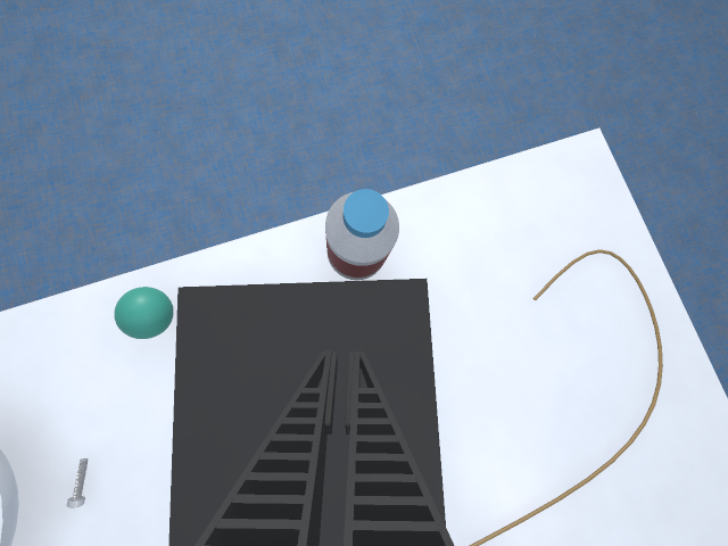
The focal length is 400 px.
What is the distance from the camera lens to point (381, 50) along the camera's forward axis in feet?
3.802

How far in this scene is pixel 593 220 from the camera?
1.301 ft

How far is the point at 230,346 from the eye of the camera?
0.903 feet

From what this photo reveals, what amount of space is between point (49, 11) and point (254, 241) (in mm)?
1269

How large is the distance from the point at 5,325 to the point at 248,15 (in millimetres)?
1127

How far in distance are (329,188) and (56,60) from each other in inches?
32.06

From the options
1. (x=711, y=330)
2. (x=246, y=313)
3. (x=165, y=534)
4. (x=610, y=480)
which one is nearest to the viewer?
(x=246, y=313)

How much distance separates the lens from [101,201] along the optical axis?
102.0 cm

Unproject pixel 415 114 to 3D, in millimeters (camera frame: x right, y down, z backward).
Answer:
(146, -448, -1130)

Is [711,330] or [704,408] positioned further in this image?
[711,330]

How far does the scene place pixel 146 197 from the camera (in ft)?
3.381

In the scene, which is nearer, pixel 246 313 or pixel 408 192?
pixel 246 313

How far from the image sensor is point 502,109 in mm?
1153

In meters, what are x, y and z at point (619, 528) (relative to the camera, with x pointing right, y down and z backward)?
(0.221, 0.221, -0.346)

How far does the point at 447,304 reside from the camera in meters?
0.370

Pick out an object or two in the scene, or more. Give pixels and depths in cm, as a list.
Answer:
- box (264, 366): 27.4 cm
- ball (143, 313): 31.0 cm
- bolt (79, 486): 31.5 cm
- bottle (361, 233): 26.3 cm

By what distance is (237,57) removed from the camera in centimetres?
112.1

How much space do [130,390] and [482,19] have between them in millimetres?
1340
